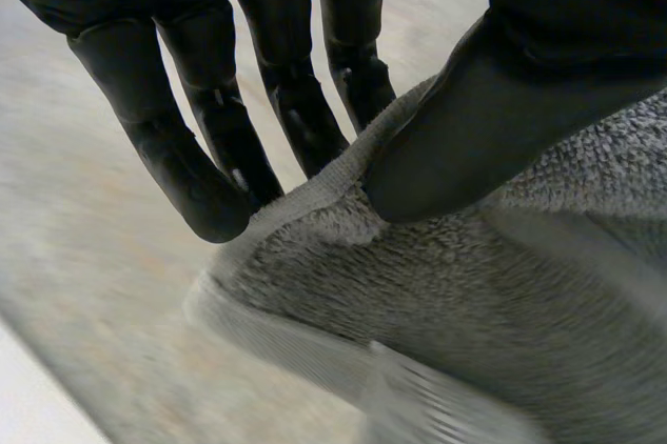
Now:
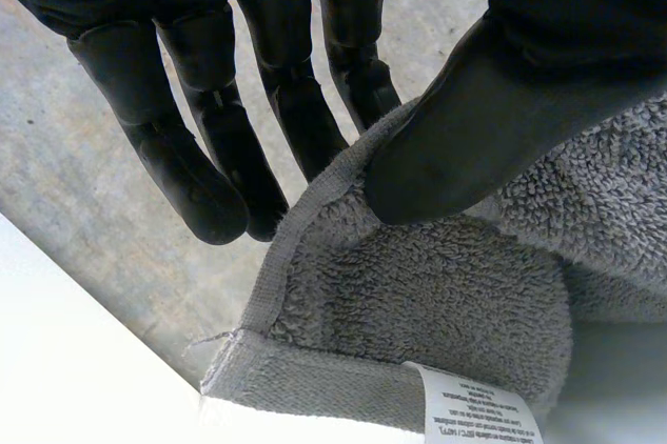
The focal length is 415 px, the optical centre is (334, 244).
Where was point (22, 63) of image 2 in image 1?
[148, 308]
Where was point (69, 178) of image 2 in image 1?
[177, 407]
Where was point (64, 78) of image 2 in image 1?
[180, 316]
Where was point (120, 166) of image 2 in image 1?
[224, 392]
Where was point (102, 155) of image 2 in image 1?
[208, 382]
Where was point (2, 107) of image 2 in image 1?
[128, 347]
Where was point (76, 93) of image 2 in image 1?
[189, 328]
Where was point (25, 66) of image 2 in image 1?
[150, 310]
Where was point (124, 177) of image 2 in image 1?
[227, 402]
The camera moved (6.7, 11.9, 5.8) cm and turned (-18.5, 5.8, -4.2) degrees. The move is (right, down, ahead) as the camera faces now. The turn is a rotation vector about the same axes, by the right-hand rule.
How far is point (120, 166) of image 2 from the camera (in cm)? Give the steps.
Match in image 1: (224, 392)
Lens distortion: small
Corrected for the turn = (224, 392) rotated by (18.5, -5.8, 4.2) degrees = (179, 245)
Disparity in y = 245 - 166 = 79 px
Pixels from centre = 245 - 244 = 1 px
Depth = (focal length × move down - pixels from centre × move ahead) / disparity = (415 × 11.9 - 1 × 5.8) / 79 = (4938.5 - 5.8) / 79 = 4932.7 / 79 = 62.4 cm
